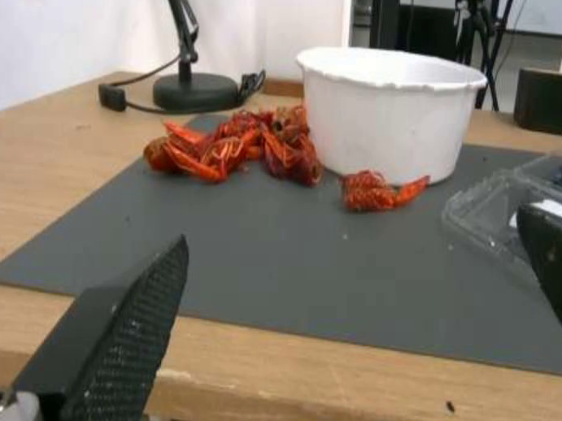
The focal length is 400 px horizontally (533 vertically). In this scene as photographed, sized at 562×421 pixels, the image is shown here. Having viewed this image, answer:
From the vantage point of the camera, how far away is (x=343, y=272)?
30.2cm

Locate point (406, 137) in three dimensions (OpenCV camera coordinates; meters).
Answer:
(0.128, -0.056, 0.399)

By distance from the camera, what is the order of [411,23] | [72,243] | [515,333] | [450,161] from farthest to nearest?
[411,23], [450,161], [72,243], [515,333]

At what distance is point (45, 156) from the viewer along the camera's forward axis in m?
0.474

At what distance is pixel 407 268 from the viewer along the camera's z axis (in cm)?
30.8

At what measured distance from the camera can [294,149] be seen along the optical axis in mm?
471

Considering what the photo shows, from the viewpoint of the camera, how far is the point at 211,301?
272 millimetres

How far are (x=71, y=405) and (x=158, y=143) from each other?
0.378 m

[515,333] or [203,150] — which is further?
[203,150]

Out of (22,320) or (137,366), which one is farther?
(22,320)

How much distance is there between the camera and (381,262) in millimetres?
313

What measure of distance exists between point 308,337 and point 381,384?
50mm

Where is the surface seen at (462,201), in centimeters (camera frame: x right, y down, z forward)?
(17.6, -0.7, 37.2)

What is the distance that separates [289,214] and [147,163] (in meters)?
0.184

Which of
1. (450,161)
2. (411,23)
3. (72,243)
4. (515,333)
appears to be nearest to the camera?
(515,333)

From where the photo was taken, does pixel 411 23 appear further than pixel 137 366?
Yes

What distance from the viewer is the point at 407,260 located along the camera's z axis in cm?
31.6

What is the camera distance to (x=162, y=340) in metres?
0.106

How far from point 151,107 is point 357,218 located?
1.389ft

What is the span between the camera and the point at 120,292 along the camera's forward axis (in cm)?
9.2

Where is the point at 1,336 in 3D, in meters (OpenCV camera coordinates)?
(-0.163, 0.055, 0.247)

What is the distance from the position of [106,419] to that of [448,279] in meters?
0.270

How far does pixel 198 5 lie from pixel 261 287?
0.641 meters
